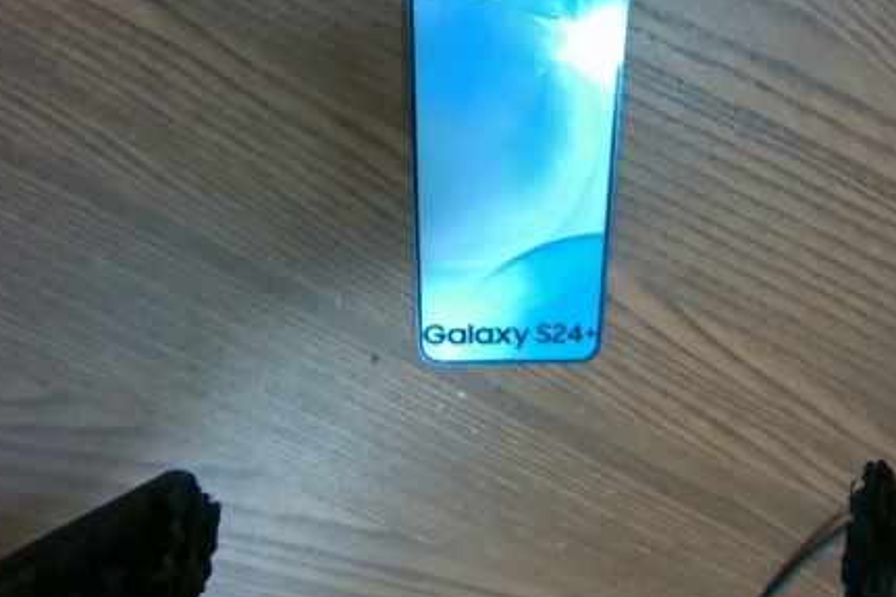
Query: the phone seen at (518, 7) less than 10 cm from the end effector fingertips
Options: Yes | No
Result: No
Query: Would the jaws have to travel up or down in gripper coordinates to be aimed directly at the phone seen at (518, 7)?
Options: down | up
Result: up
